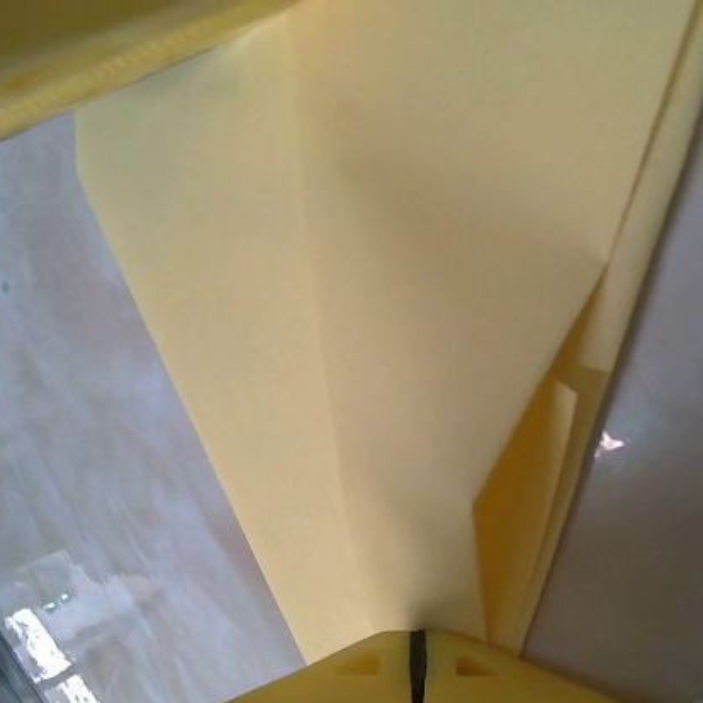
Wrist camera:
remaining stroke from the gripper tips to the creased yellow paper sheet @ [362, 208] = 0.014 m.
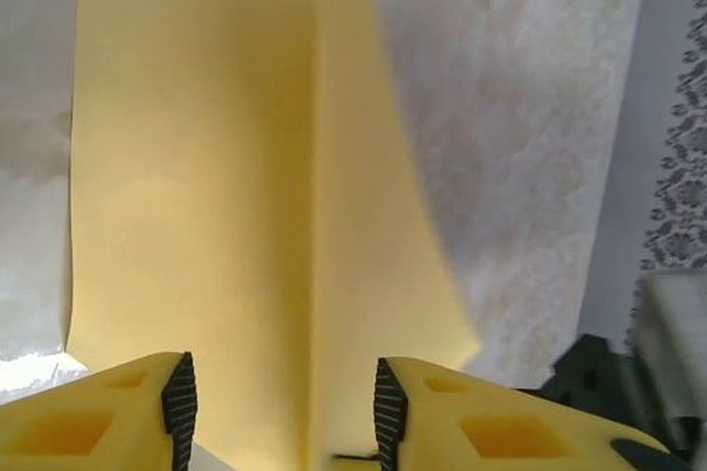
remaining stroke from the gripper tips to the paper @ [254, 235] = 0.087 m.
